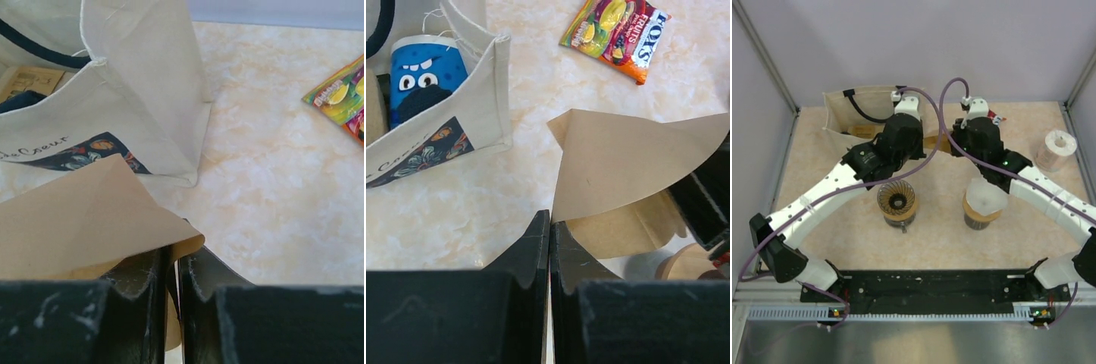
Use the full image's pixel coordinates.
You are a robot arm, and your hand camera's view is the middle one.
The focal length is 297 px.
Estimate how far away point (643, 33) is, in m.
0.47
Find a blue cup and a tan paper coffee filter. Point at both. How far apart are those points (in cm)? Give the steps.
Blue cup: at (426, 76), depth ≈ 33.7 cm
Tan paper coffee filter: at (627, 159), depth ≈ 16.3 cm
Offset in the image plane ≈ 21.2 cm
Depth offset = 33.7 - 16.3 = 17.4 cm
Total distance = √(offset in the image plane² + depth offset²) = √(21.2² + 17.4²) = 27.4 cm
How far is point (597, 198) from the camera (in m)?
0.15
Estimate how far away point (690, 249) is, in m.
0.31
